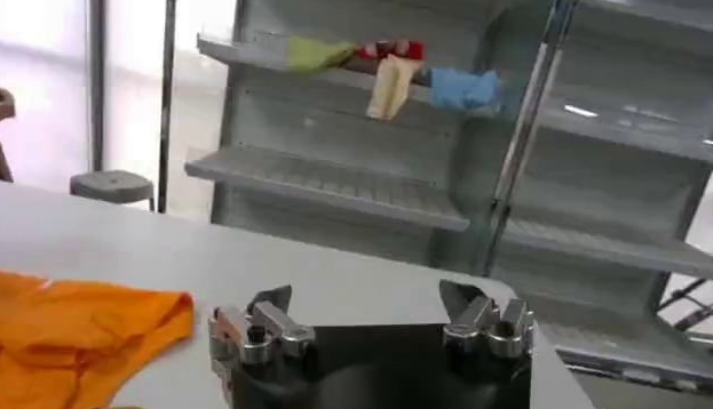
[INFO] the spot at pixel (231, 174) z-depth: 117 cm
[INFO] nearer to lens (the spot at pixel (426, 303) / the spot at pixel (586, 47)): The spot at pixel (426, 303)
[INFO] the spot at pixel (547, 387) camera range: 41 cm
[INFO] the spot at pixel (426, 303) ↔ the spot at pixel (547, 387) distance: 18 cm
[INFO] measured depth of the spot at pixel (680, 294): 162 cm
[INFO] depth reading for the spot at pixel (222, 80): 146 cm
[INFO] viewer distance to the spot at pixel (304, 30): 141 cm
